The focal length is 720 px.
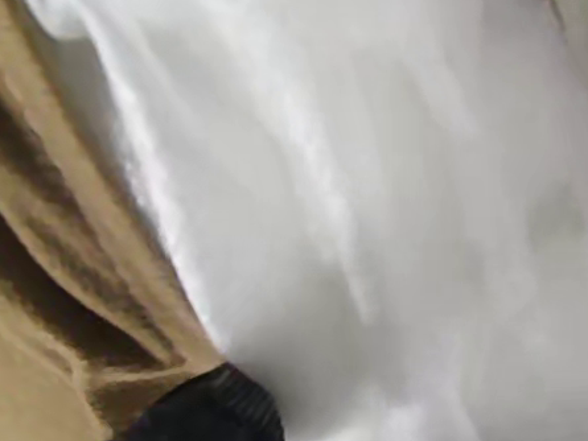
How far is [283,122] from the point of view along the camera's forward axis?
0.114m

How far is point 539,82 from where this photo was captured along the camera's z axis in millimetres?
111

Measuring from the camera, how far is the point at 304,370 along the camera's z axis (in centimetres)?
11.8

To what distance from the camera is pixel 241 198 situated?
0.119m

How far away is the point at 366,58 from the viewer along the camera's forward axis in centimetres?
10.9

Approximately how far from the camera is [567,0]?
0.116 meters

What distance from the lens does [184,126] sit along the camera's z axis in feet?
0.396
